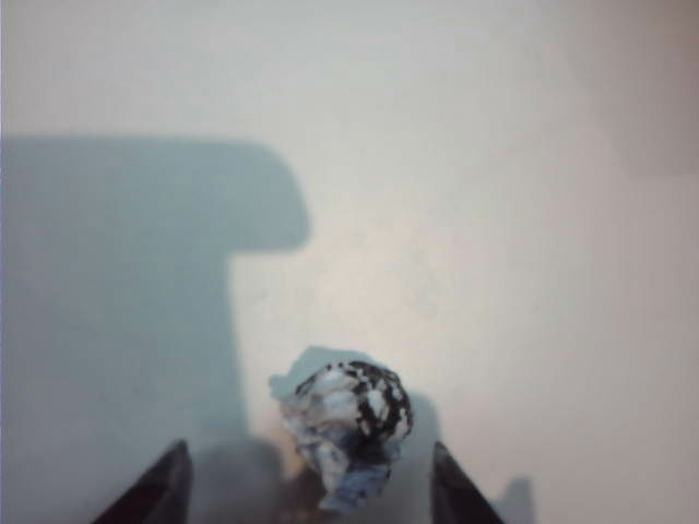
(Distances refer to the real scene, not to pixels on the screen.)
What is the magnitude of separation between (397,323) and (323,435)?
0.119 feet

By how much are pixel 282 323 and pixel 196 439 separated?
0.113 feet

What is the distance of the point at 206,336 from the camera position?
0.122 metres

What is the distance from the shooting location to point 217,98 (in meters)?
0.122

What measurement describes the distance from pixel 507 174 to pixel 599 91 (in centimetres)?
3.6

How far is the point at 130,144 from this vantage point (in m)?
0.119

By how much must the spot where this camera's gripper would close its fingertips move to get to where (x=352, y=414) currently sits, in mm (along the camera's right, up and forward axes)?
(8, 7, 8)

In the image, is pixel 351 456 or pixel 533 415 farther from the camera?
pixel 533 415

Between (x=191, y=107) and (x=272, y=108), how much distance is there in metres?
0.019

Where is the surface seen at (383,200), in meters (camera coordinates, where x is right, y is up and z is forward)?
(0.007, 0.016, 0.128)

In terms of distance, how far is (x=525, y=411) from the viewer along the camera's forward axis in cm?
13.4

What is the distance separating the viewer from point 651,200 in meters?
0.140

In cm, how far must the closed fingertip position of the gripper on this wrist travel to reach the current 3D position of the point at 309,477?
3.4

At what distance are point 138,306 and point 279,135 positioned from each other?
5.4 centimetres

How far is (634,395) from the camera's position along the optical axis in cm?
13.9

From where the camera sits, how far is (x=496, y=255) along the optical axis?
13.3cm

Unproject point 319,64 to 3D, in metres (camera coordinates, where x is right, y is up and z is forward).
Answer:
(-0.010, 0.050, 0.126)

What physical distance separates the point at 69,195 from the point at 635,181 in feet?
0.482

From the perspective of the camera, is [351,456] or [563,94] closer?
[351,456]

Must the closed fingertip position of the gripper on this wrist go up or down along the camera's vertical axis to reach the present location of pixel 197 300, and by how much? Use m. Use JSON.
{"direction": "up", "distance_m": 0.029}

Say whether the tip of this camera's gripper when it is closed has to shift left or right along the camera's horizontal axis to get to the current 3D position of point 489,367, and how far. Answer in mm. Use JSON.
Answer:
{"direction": "right", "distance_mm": 44}

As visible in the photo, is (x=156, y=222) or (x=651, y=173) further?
(x=651, y=173)

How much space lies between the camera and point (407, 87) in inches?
5.10

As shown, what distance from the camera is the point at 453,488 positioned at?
83 mm

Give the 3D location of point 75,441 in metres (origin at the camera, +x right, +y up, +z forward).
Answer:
(-0.066, -0.042, 0.117)
